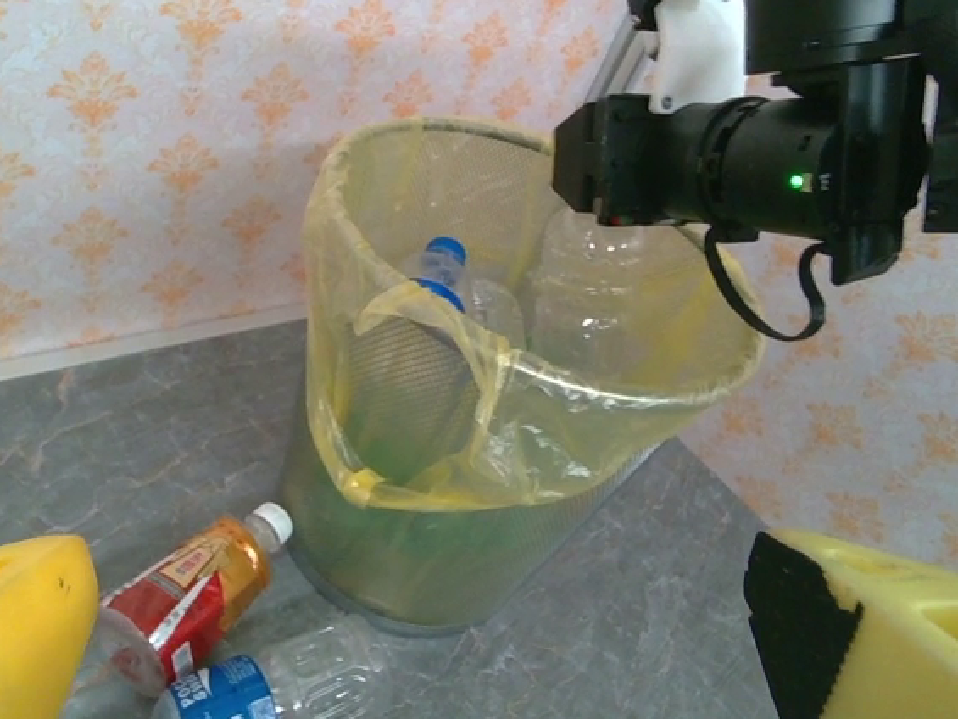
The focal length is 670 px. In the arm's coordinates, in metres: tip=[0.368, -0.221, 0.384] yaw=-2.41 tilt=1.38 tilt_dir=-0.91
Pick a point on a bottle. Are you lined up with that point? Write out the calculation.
Bottle: pixel (594, 260)
Spot straight below the gripper: below the picture
Gap right in the picture ≈ 0.186 m
Gap up in the picture ≈ 0.368 m
Picture right, in the arm's axes = (cos(yaw), sin(yaw)) = (cos(-2.41), sin(-2.41)) = (-0.744, -0.668)
Picture up, in the arm's axes = (-sin(yaw), cos(yaw)) = (0.668, -0.744)
Move = gap right · picture right + gap up · picture up = 0.186 · (-0.744, -0.668) + 0.368 · (0.668, -0.744) = (0.107, -0.398) m
New position = tip + move = (0.368, -0.221) + (0.107, -0.398) = (0.475, -0.619) m
Distance to move = √(0.107² + (-0.398)²) = 0.412 m
Lined up (within 0.02 m)? 0.412 ≥ 0.02, so no
